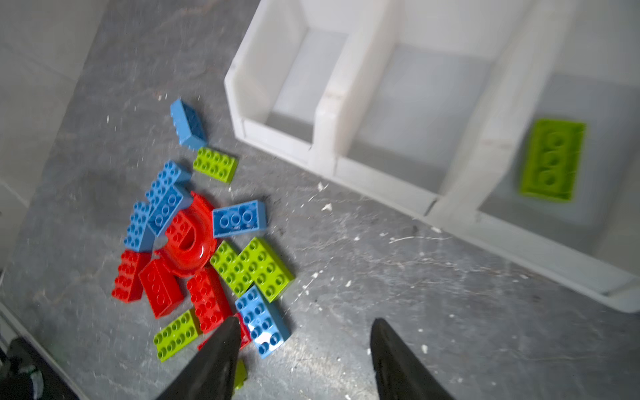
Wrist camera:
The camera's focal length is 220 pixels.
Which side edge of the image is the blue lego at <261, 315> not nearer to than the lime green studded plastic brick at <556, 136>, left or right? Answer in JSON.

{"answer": "right"}

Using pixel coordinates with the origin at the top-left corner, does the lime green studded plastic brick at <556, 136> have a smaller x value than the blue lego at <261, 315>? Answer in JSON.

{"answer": "no"}

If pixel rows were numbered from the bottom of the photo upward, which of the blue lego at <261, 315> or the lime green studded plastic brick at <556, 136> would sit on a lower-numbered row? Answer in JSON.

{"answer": "the blue lego"}

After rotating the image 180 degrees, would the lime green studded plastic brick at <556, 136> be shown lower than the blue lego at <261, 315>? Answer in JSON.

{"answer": "yes"}

